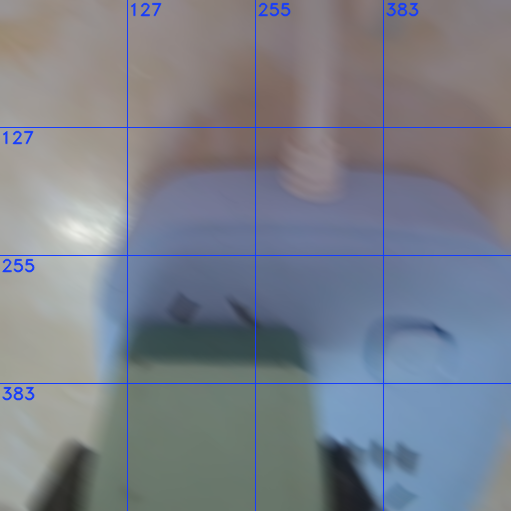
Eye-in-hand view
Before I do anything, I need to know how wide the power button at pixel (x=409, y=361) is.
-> 1.7 cm
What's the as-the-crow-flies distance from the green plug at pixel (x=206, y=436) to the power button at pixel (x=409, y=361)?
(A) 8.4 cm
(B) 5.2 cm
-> (B)
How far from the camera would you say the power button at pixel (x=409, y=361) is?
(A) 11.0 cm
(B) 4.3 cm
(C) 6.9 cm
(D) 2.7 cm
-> (A)
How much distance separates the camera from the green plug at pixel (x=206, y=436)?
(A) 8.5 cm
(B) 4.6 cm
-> (A)
